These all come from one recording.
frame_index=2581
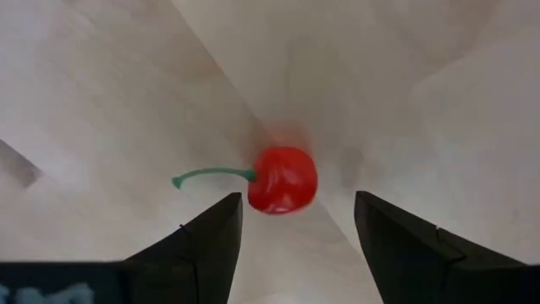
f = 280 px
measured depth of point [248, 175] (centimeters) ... 11.3
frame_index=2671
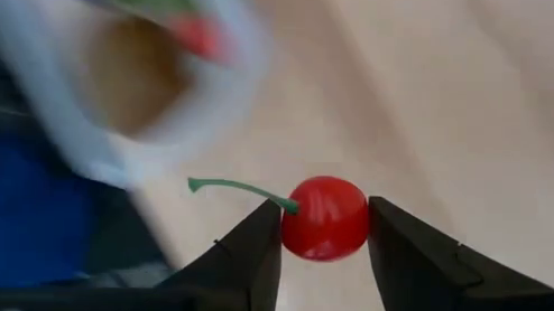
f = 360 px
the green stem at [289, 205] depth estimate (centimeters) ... 10.4
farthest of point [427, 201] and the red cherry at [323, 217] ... point [427, 201]
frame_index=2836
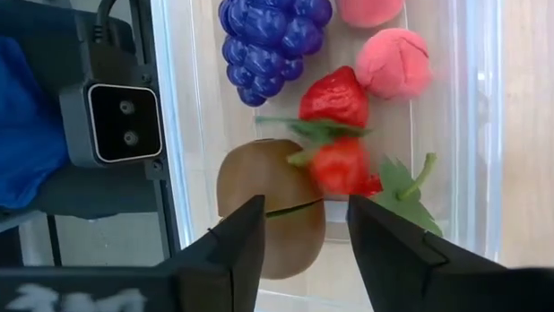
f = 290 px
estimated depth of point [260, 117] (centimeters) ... 16.9
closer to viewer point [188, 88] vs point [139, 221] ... point [188, 88]
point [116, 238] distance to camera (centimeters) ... 136.9
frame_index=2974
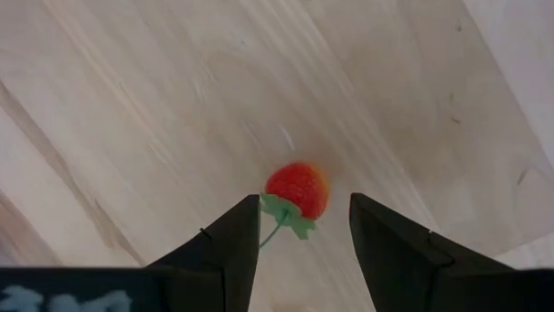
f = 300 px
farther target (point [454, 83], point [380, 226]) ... point [454, 83]
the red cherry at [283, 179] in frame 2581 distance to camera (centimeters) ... 10.6
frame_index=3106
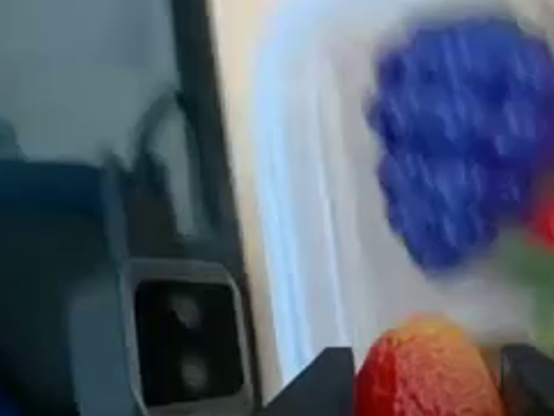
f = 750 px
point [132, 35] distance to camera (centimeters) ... 157.0
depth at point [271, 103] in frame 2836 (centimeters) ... 16.6
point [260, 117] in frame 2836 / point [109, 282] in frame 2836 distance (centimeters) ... 13.9
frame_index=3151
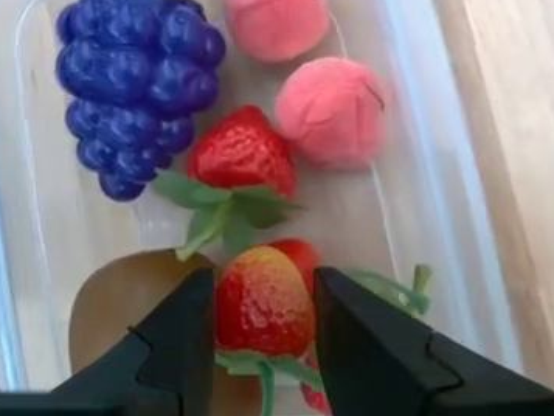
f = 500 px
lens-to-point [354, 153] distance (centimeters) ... 13.6
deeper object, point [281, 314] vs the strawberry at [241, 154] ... strawberry at [241, 154]
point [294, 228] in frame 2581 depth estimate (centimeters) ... 14.5
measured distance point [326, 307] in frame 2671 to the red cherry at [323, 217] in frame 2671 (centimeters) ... 14.1
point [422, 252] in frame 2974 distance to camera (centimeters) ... 6.4
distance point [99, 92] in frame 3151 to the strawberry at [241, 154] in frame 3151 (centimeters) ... 4.1
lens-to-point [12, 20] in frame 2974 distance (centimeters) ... 14.4
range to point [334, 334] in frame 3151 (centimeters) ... 9.1
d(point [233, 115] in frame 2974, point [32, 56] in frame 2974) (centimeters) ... 10.7
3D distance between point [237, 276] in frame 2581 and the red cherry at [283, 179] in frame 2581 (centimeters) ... 9.6
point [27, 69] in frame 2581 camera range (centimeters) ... 10.1
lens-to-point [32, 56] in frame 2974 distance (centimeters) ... 14.7
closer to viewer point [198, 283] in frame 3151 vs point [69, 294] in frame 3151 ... point [198, 283] in frame 3151
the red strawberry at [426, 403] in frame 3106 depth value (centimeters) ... 9.9
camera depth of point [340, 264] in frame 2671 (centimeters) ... 20.3
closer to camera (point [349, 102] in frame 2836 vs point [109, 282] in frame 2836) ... point [109, 282] in frame 2836
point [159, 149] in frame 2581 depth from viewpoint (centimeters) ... 11.9
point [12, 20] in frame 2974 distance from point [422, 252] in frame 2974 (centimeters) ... 19.9
